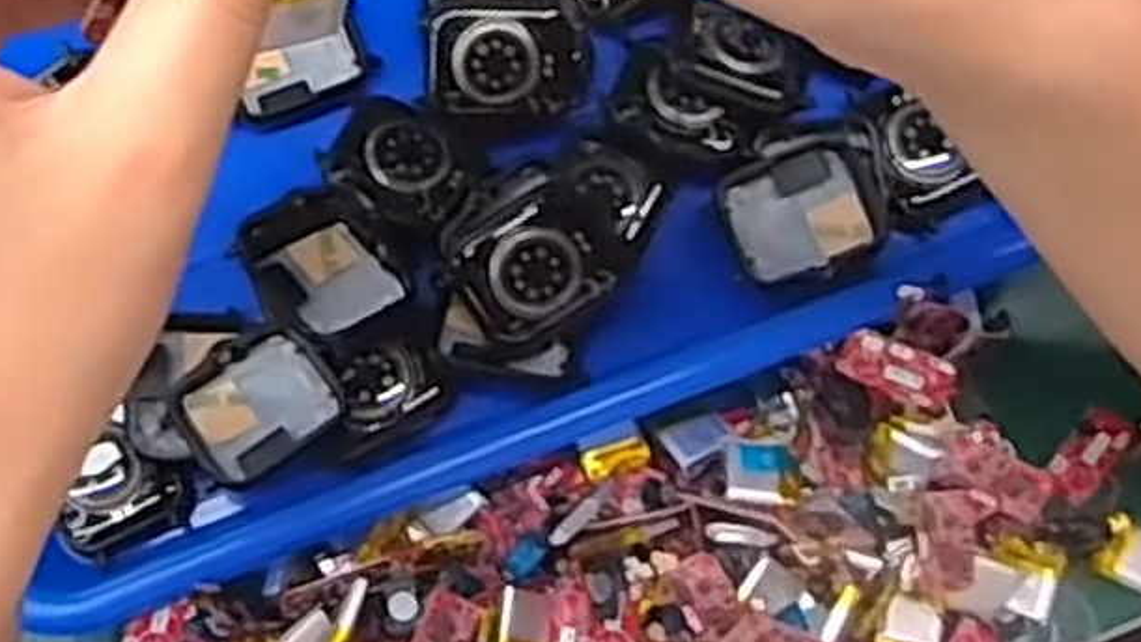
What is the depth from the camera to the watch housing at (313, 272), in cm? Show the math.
Opposite edges: (281, 198), (357, 331)
Actual size parallel to the image plane ≈ 4.2 cm
Size in the image = sqrt((357 - 281)^2 + (331 - 198)^2) = 153 px
Focal length ≈ 1350 px
Distance from the camera = focal length * actual size / size in the image = 1350 * 4.2 / 153 = 37.1 cm
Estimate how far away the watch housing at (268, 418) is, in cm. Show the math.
Opposite edges: (191, 449), (318, 352)
Actual size parallel to the image plane ≈ 4.4 cm
Size in the image = sqrt((318 - 191)^2 + (449 - 352)^2) = 160 px
Distance from the camera = focal length * actual size / size in the image = 1350 * 4.4 / 160 = 37.1 cm
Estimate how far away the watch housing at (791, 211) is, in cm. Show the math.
Opposite edges: (728, 237), (879, 186)
Actual size parallel to the image plane ≈ 4.5 cm
Size in the image = sqrt((879 - 728)^2 + (237 - 186)^2) = 159 px
Distance from the camera = focal length * actual size / size in the image = 1350 * 4.5 / 159 = 38.2 cm
